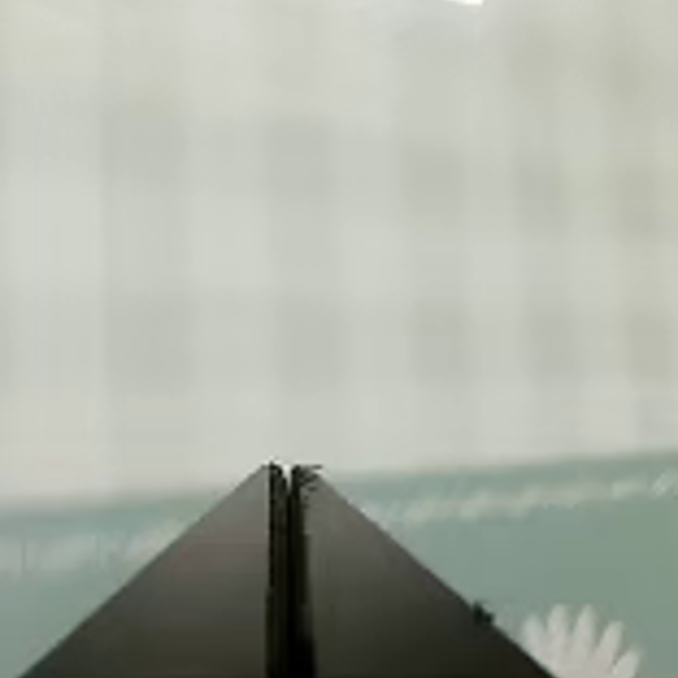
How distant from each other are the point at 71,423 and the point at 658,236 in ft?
1.151

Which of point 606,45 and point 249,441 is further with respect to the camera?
point 606,45

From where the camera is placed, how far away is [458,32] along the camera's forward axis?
1.709 ft

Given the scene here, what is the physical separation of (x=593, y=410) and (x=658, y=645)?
5.09 inches

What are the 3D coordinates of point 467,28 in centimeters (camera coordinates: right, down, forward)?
(6.4, -15.5, 52.4)

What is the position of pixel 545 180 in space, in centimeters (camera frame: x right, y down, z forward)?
(10.7, -8.2, 54.6)

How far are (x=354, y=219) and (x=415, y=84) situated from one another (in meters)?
0.079

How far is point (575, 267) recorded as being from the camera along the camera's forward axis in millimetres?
554

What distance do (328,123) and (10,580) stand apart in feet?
0.783

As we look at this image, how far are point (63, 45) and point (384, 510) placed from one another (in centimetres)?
24.0

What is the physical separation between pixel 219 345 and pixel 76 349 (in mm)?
62

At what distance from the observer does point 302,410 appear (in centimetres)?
45.2

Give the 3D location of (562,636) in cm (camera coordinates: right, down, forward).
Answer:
(11.0, 14.7, 51.8)

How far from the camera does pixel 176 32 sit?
0.433 m

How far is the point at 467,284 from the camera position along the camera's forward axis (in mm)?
511

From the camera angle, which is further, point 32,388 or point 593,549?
point 593,549

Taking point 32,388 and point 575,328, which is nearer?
point 32,388

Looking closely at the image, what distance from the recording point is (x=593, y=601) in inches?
20.98

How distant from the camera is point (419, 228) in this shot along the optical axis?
0.497m

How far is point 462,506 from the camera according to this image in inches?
19.51

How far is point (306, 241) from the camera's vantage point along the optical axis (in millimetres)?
461
